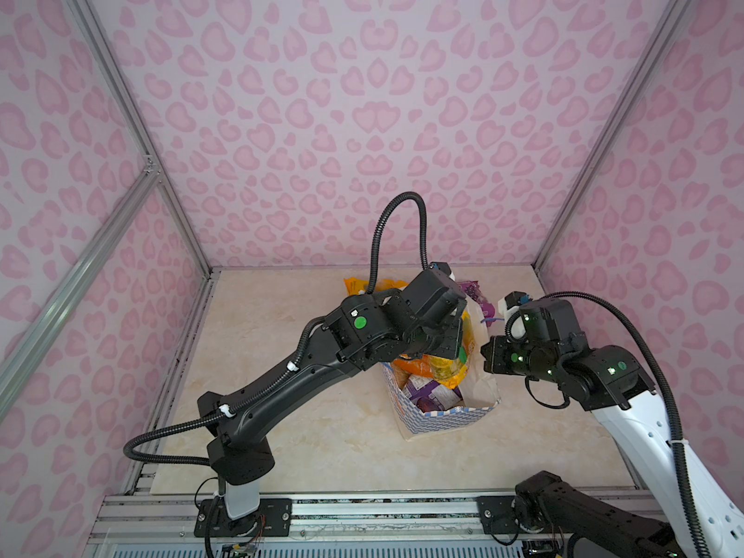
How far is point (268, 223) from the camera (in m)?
1.119
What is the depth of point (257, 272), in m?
1.220
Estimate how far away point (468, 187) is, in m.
1.037
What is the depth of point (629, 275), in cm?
88.7
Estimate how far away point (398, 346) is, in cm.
42.2
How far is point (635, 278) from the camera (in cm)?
86.7
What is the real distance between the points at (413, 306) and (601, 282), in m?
0.836
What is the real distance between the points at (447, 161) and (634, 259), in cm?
53.6
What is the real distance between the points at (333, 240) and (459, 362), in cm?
66.5
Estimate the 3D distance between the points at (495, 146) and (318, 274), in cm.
66.0
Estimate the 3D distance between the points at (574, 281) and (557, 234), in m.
0.164
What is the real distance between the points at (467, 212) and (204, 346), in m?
0.905
